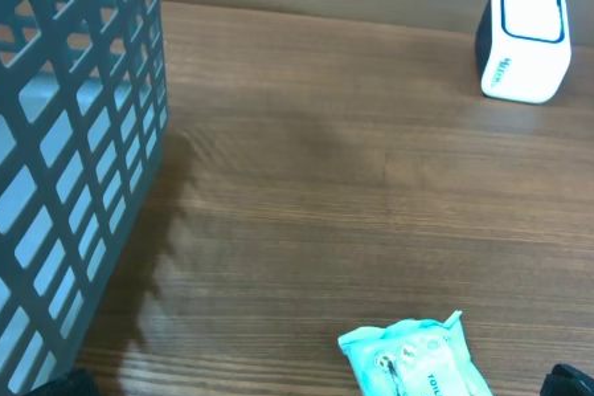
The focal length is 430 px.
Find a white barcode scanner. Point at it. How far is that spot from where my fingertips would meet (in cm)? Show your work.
Where the fingertips would meet: at (319, 390), depth ~ 9.5 cm
White barcode scanner: at (523, 45), depth ~ 46.4 cm
Forward = object depth - fingertip depth = 46.4 - 9.5 = 36.9 cm
Right of the fingertips ~ 21.8 cm
Down from the fingertips ~ -24.4 cm
Total distance = sqrt(forward**2 + right**2 + down**2) = sqrt(36.9**2 + 21.8**2 + (-24.4)**2) = 49.3 cm
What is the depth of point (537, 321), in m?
0.318
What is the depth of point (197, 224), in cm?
34.2
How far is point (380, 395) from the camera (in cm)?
25.0
